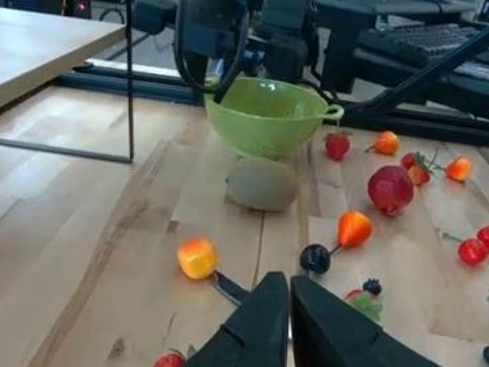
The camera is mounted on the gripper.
1. Which way could the red apple-like ball at x=390, y=186 slide in the image and risk hitting the brown-green kiwi-like ball at x=262, y=179, left or right?
Left
2. Suppose a coordinate system puts the red apple-like ball at x=390, y=186 at a higher x than the brown-green kiwi-like ball at x=262, y=179. Toward which image side, right or left, does x increase?
Right
